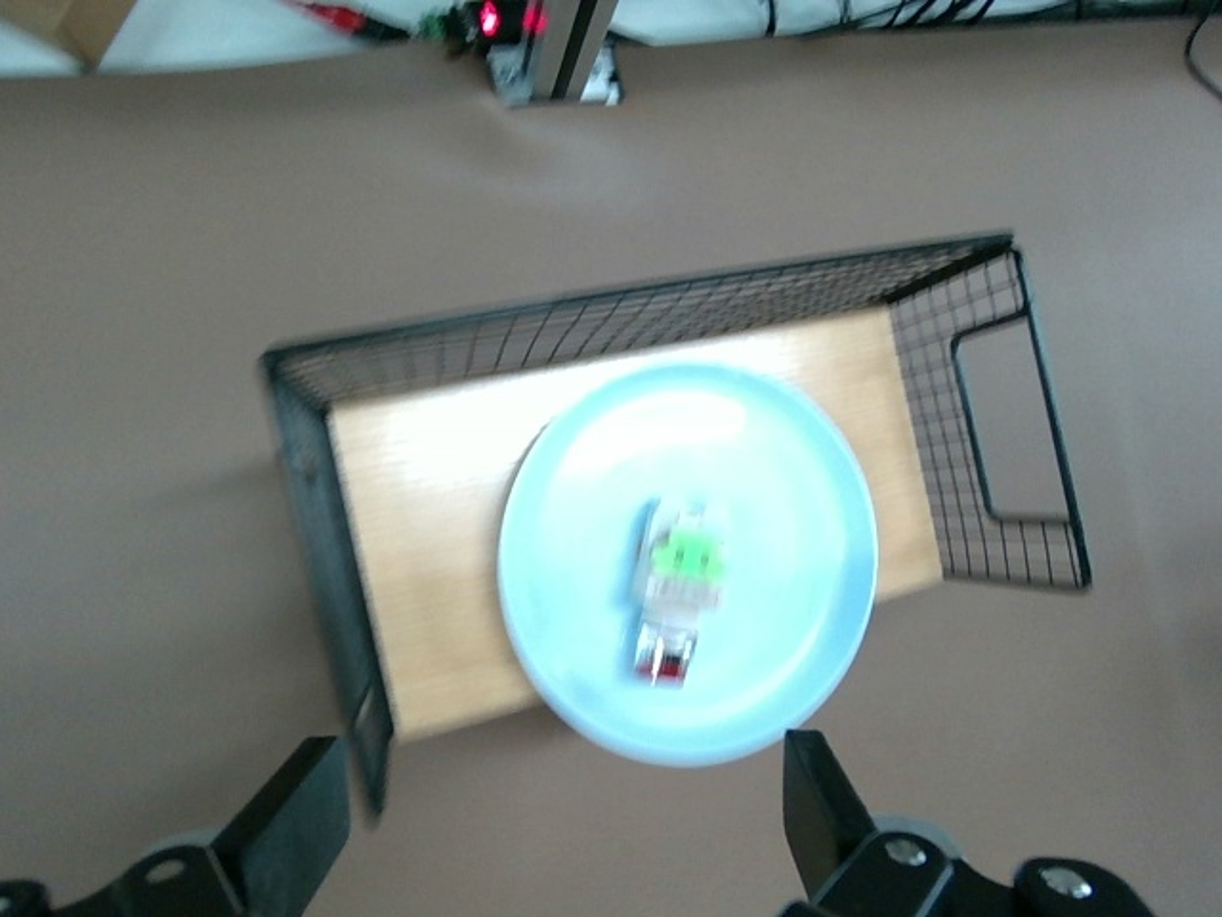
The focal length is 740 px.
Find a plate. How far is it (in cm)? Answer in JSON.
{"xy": [684, 430], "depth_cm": 36.1}
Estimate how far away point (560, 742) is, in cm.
50.3
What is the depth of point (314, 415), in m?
0.327
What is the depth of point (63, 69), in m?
0.445
